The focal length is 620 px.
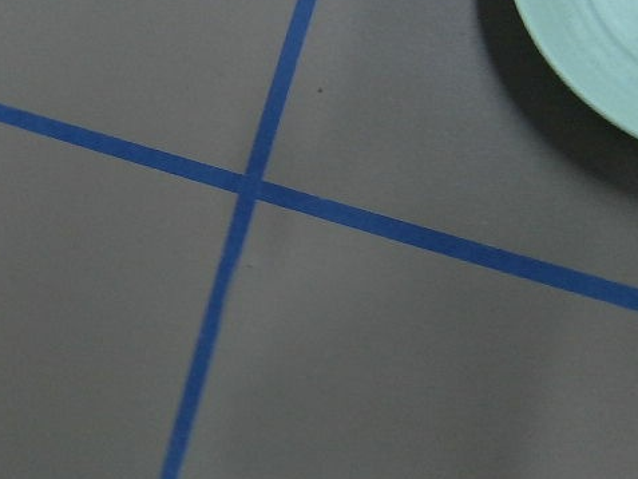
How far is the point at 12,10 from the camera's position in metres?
0.357

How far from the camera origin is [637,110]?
0.279m

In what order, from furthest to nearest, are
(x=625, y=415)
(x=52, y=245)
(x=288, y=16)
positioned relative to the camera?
(x=52, y=245) > (x=288, y=16) > (x=625, y=415)

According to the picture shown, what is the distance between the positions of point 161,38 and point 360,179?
0.455 feet

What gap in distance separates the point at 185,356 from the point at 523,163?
0.194m

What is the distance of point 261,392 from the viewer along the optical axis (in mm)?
314

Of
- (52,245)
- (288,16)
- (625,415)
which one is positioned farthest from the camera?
(52,245)

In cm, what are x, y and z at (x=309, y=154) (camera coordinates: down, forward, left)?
(-4.3, 31.4, 0.5)

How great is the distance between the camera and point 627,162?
0.928 ft

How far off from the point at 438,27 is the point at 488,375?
0.168 metres

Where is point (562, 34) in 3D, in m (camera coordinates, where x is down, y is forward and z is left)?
(-0.094, 0.286, -0.112)

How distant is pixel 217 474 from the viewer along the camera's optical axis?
1.043ft

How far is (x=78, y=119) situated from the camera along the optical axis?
344mm

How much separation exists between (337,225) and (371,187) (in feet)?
0.082

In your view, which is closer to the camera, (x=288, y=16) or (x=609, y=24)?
(x=609, y=24)

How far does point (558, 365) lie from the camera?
0.937 feet

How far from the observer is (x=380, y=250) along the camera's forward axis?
30.4cm

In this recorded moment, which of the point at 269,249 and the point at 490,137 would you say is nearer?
the point at 490,137

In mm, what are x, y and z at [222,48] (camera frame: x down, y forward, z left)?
(-103, 327, 52)

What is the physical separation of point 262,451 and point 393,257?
11.7 cm

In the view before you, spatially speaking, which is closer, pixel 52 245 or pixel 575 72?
pixel 575 72

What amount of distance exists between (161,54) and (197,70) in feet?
0.080

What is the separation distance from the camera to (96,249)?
1.108ft
